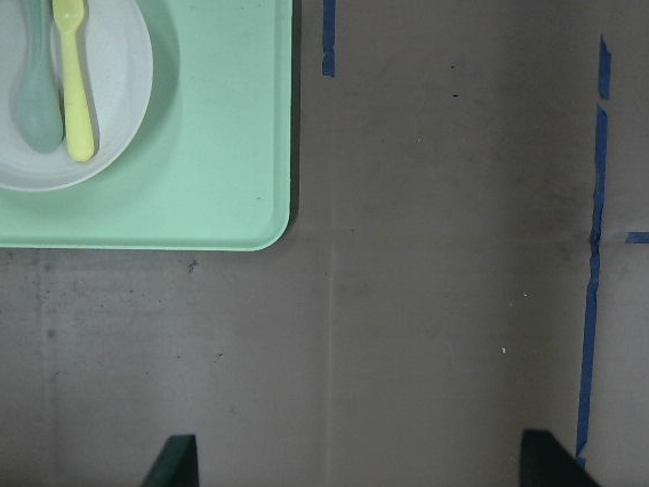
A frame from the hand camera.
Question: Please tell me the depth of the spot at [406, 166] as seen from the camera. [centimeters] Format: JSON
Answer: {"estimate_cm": 45.5}

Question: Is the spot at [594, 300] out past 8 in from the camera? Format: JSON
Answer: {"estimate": true}

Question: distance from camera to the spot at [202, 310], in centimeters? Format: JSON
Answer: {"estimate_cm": 45.9}

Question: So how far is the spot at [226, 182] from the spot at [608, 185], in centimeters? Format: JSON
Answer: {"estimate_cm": 32.8}

